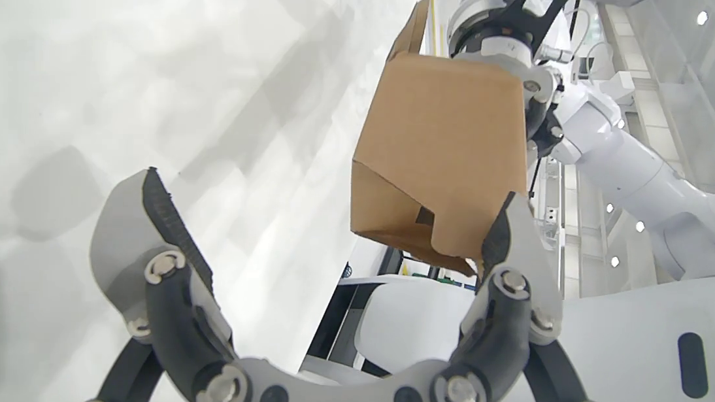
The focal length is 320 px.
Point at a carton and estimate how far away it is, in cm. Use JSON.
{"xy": [442, 151], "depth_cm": 14.9}
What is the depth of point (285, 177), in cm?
27.4
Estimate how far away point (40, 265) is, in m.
0.12
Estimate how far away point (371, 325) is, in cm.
56.6
